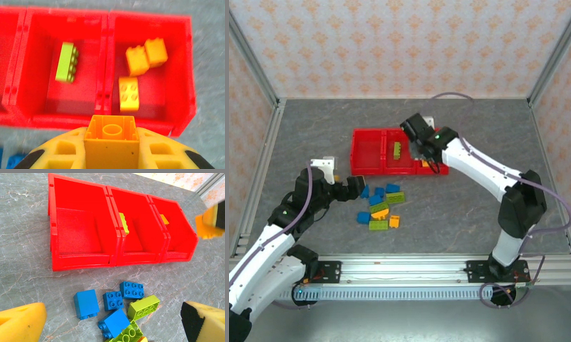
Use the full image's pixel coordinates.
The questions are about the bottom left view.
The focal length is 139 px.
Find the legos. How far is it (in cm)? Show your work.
Location: (131, 289)
Opposite edges: (119, 290), (143, 290)
Span in pixels = 143 − 119 = 24 px
Physical span ≈ 5.2 cm
Depth = focal length × physical span ÷ span in pixels = 139 × 5.2 ÷ 24 = 30.1 cm
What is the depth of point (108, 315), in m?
0.250
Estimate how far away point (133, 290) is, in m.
0.286
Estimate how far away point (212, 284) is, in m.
0.433
